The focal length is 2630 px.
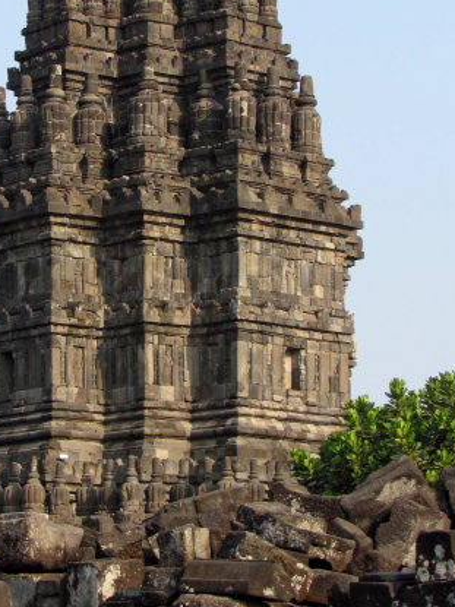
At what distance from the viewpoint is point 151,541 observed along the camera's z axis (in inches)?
1322

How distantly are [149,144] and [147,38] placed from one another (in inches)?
136

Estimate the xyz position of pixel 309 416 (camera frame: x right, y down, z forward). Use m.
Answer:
(1.80, 2.47, 57.80)

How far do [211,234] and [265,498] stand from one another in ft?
52.9

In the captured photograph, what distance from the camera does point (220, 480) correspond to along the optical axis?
54.1 metres

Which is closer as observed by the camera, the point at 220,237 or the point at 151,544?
the point at 151,544

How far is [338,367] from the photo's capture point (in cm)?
5913

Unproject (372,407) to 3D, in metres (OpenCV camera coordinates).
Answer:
(2.97, 2.13, 53.90)

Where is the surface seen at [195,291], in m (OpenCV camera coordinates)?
(-0.72, -0.26, 58.44)

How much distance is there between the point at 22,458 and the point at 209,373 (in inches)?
179

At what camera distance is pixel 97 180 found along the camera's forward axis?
59.2m

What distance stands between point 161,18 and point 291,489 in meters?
22.3

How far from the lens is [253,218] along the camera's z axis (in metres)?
58.2

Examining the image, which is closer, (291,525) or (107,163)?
(291,525)

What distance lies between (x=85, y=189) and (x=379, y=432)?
32.8 ft

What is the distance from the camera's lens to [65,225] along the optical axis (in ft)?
190

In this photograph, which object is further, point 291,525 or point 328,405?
point 328,405

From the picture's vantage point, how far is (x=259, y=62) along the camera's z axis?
61.5m

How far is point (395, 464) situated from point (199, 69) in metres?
20.8

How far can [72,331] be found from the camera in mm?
57484

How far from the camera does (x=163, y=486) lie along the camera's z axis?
53435 mm
